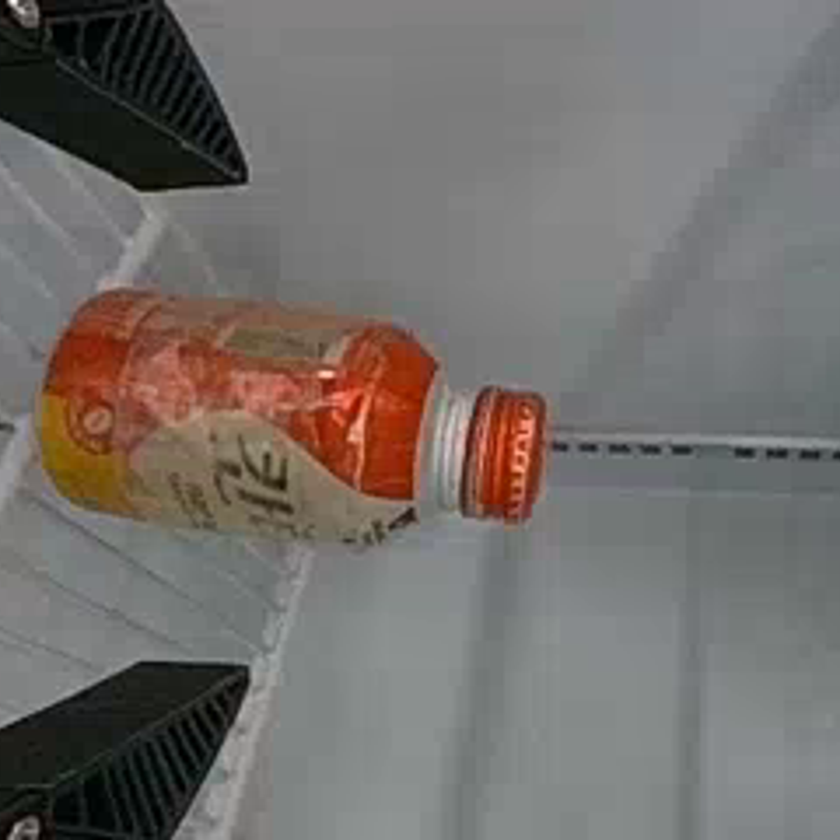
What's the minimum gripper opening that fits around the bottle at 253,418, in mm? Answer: I'd say 59 millimeters.
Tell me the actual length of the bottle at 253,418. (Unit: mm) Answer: 127 millimeters end to end.
